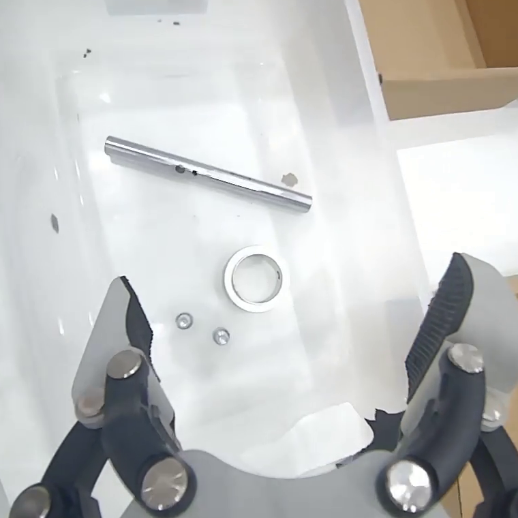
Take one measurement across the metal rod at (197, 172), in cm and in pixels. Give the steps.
Actual size ≈ 15.5 cm
Edge pixels: (104, 146), (311, 205)
Size in pixels = √((311 − 104)² + (205 − 146)²) = 215 px
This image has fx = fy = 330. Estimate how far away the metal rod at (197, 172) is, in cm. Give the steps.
Depth = focal length × actual size ÷ size in pixels = 330 × 15.5 ÷ 215 = 23.8 cm
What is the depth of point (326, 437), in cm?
26.4
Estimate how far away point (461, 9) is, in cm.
35.5
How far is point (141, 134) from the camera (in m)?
0.238
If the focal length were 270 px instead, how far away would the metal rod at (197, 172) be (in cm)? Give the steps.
Depth = focal length × actual size ÷ size in pixels = 270 × 15.5 ÷ 215 = 19.5 cm
